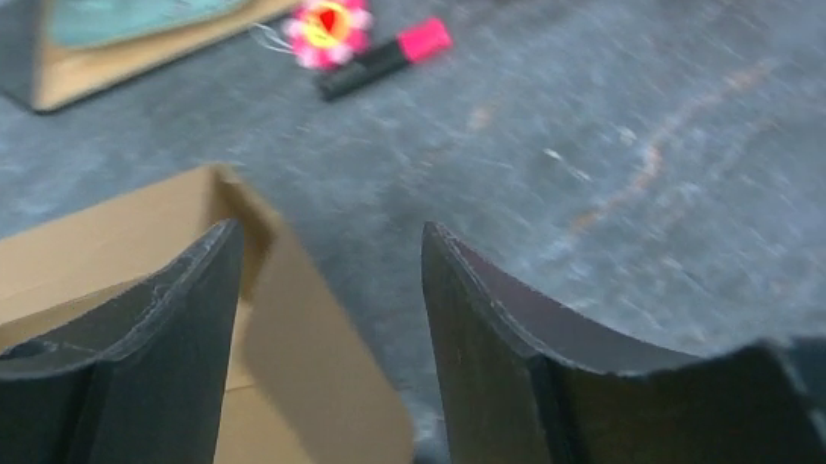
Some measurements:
Query: How far does the flower toy near (326, 31) sit to either side of the jaws, in centimetres? Return JSON. Positive means right.
Result: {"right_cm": -0.5}
Query: How much does the wrist need to advance for the fingertips to be even with the flower toy near (326, 31), in centimetres? Return JSON.
Result: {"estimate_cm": 29.8}
Query: Can you tell me the distance from the gripper's fingers to the paper box near (316, 428), in centimetres? Return JSON.
Result: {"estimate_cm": 13.0}
